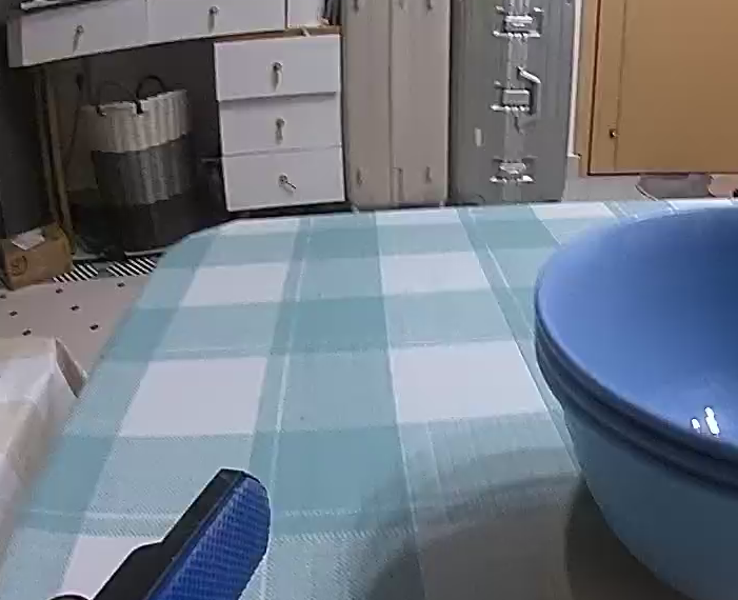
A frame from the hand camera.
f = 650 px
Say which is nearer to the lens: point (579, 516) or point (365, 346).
Point (579, 516).

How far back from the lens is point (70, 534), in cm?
29.0 cm.

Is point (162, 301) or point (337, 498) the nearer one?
Point (337, 498).

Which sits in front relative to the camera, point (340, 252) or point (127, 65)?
Point (340, 252).

